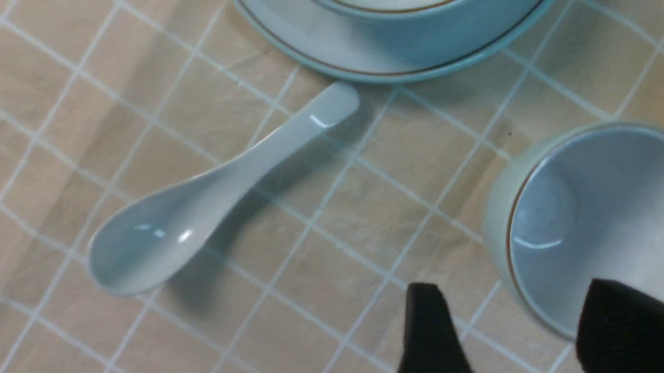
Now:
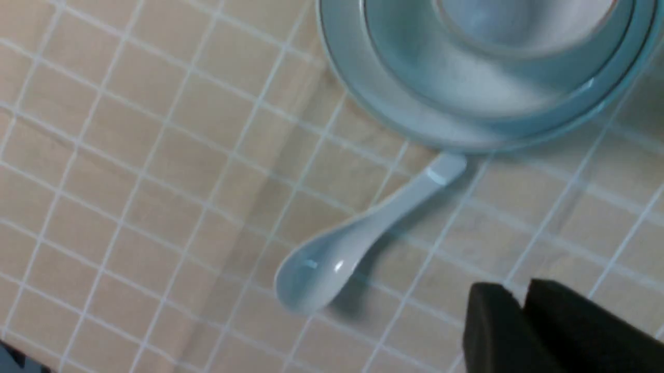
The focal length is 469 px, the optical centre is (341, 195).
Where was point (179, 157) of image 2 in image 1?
[7, 74]
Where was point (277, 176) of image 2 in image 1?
[128, 107]
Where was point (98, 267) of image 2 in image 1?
out of view
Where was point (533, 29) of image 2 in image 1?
out of view
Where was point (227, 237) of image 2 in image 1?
[57, 180]
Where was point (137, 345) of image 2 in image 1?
out of view
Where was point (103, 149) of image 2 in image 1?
out of view
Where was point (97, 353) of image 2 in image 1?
out of view
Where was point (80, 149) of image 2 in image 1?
out of view
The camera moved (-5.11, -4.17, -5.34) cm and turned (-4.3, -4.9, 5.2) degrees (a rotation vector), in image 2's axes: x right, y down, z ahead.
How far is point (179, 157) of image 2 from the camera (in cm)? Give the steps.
Same point in image 1: (7, 74)
Lens distortion: small
Without the rotation = (7, 74) rotated by (4.3, 4.9, -5.2) degrees = (48, 72)
Parallax in x = 48 - 179 = -131 px
Pixels from centre = 48 - 341 = -293 px
Depth = (focal length · move right - pixels from centre · move ahead) / parallax = (469 · (-5.11) - (-293) · (-5.34)) / (-131) = (-2396.59 - 1564.62) / (-131) = -3961.21 / (-131) = 30.2 cm
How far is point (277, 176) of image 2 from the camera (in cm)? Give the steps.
Same point in image 1: (128, 107)
Lens distortion: small
Without the rotation = (128, 107) rotated by (4.3, 4.9, -5.2) degrees = (163, 91)
Parallax in x = 163 - 277 = -114 px
Pixels from centre = 163 - 341 = -178 px
Depth = (focal length · move right - pixels from centre · move ahead) / parallax = (469 · (-5.11) - (-178) · (-5.34)) / (-114) = (-2396.59 - 950.52) / (-114) = -3347.11 / (-114) = 29.4 cm
